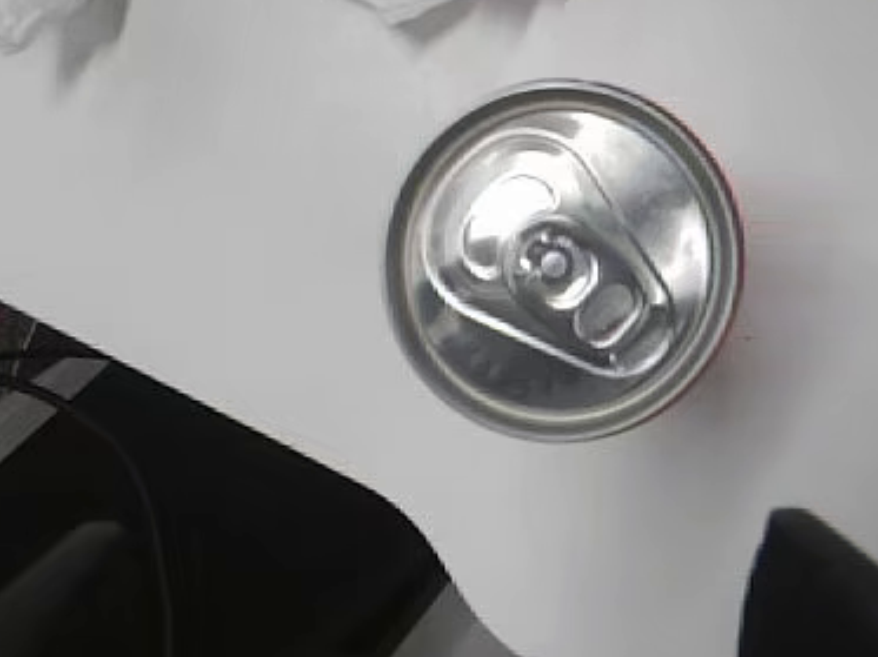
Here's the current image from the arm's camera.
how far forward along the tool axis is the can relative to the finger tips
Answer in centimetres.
6.3 cm in the pointing direction.

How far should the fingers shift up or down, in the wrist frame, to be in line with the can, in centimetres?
Estimate: 1.7 cm up.

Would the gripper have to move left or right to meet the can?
It's right for the can.

